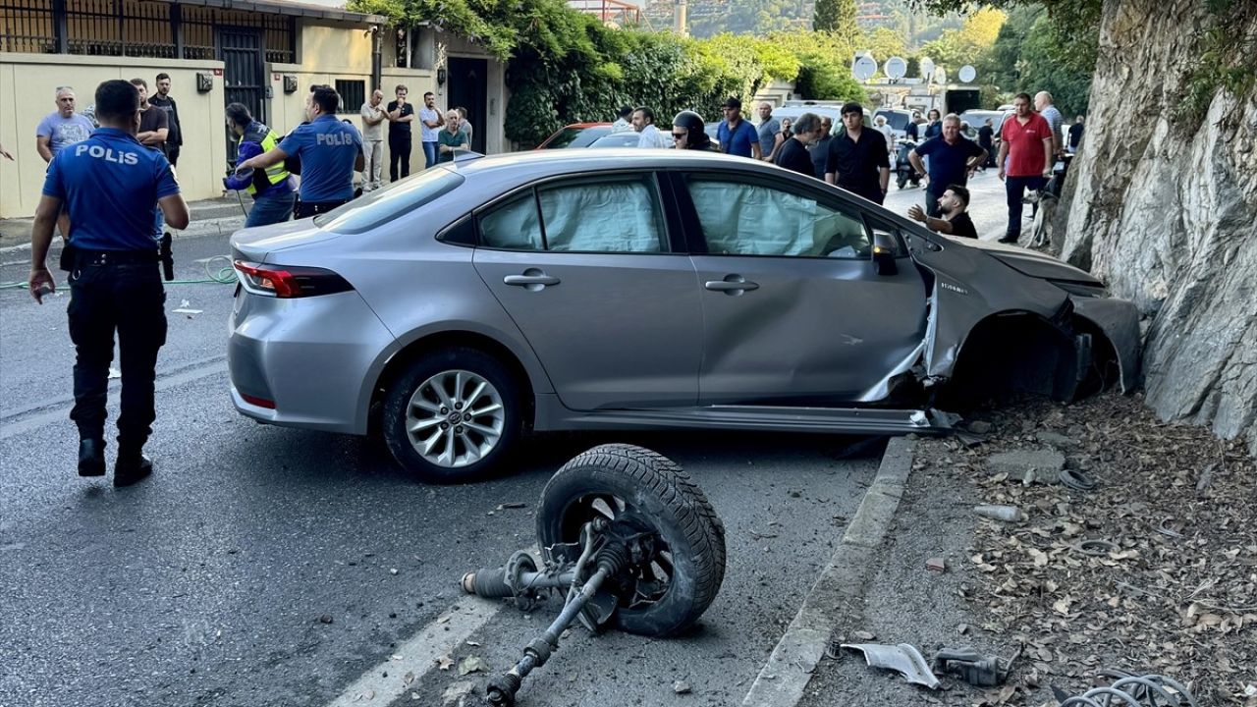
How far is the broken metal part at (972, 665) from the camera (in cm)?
428.5
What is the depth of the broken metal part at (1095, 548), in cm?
542.2
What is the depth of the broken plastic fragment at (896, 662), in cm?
435.9
